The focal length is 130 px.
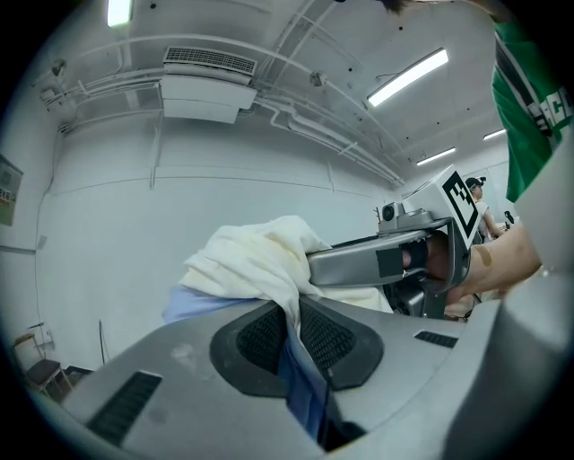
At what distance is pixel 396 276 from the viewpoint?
0.086 metres

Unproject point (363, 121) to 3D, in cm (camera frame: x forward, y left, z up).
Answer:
(241.1, -172.4, 247.9)

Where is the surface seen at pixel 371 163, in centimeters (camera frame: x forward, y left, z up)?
(258.3, -184.4, 145.1)

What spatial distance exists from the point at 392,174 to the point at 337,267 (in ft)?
14.809

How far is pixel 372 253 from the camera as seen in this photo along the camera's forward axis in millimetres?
92

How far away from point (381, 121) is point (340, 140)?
5.873 feet

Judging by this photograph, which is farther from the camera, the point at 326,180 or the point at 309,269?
the point at 326,180

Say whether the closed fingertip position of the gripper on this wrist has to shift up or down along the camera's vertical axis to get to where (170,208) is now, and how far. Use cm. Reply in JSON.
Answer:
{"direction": "up", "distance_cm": 25.3}

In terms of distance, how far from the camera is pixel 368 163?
8.357 ft

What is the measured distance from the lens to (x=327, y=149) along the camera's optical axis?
2556 millimetres

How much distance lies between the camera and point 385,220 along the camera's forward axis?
5.91 inches

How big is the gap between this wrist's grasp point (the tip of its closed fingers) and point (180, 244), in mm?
1443

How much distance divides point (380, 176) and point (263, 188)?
4.350m

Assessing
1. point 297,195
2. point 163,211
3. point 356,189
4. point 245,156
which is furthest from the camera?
point 356,189

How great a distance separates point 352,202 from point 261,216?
6.434 ft

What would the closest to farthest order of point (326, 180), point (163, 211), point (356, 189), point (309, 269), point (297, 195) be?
1. point (309, 269)
2. point (163, 211)
3. point (297, 195)
4. point (326, 180)
5. point (356, 189)

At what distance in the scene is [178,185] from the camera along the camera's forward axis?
3.762 ft

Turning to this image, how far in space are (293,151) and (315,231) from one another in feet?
4.411

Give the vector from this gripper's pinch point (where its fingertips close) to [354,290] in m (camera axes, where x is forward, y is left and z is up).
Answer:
(-0.010, -0.046, 0.003)

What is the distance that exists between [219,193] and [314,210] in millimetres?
1325

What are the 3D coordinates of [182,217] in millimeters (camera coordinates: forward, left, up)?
(1138, 1052, 110)

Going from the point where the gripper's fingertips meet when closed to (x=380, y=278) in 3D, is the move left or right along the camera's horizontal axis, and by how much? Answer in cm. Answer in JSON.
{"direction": "right", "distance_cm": 6.3}

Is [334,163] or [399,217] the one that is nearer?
[399,217]

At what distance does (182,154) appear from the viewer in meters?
1.193

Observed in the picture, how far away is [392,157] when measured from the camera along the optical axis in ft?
11.766

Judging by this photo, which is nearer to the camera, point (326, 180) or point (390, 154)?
point (326, 180)

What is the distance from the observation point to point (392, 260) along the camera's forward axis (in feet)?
0.287
